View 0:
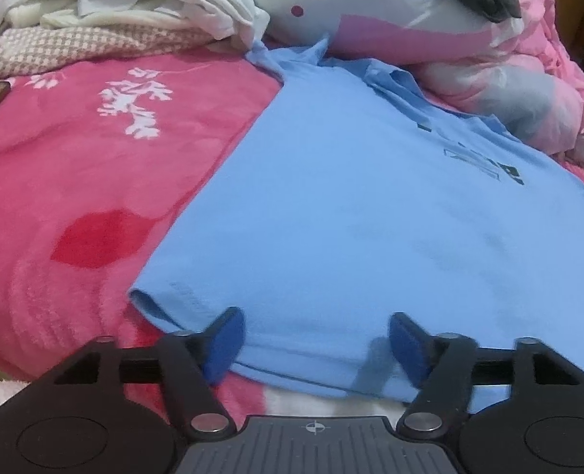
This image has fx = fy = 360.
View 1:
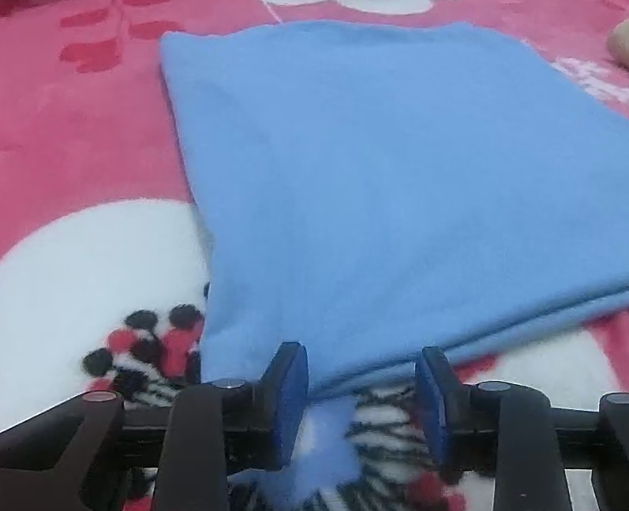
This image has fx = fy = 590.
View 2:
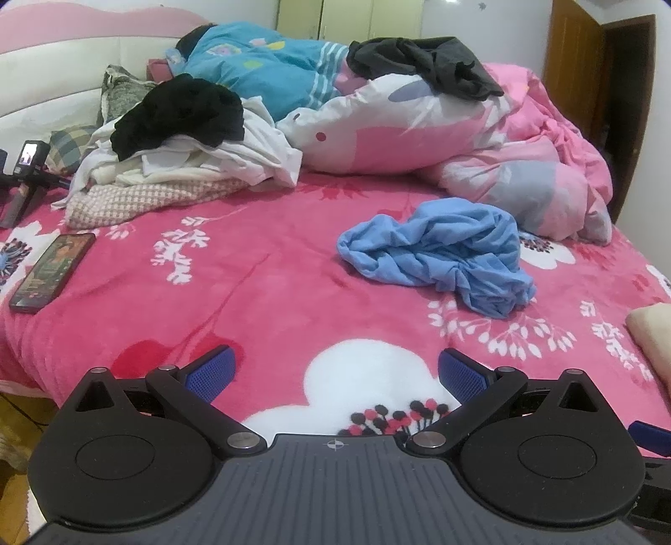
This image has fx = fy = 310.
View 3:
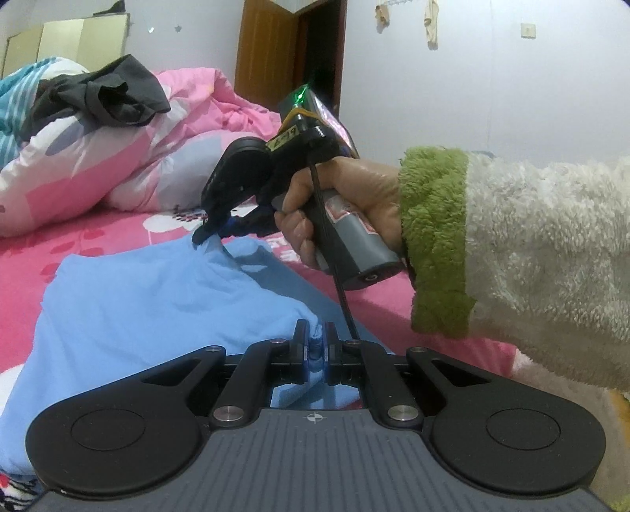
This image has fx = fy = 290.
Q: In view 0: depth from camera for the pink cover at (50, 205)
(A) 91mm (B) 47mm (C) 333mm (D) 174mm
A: (D)
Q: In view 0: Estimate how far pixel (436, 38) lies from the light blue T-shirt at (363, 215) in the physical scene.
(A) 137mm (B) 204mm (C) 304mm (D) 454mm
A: (D)
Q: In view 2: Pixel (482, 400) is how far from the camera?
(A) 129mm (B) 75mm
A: (B)
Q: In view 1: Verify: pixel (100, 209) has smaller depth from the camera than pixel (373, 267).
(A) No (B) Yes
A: (A)
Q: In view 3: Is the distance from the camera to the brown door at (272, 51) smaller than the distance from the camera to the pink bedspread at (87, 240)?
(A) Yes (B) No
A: (B)
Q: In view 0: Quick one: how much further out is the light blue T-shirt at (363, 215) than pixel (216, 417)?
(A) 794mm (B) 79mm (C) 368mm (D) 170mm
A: (D)
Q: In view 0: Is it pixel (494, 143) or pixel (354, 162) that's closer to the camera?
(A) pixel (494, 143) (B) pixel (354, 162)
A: (B)
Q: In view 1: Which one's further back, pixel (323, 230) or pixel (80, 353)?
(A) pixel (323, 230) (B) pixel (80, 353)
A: (A)
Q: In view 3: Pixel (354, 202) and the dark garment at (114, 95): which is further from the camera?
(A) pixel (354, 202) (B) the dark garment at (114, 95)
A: (B)
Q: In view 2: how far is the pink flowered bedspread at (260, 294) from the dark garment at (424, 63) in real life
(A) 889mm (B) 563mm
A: (B)
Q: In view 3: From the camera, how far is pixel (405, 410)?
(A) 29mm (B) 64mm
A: (B)
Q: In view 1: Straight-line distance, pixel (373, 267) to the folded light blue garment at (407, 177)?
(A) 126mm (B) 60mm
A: (B)
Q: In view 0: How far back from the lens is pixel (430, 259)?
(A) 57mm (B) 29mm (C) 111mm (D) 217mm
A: (D)
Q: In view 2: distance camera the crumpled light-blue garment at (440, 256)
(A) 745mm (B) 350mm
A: (B)
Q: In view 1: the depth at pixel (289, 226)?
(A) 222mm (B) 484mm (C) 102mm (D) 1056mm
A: (A)
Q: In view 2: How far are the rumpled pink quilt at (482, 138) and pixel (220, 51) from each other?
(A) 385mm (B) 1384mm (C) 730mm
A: (C)
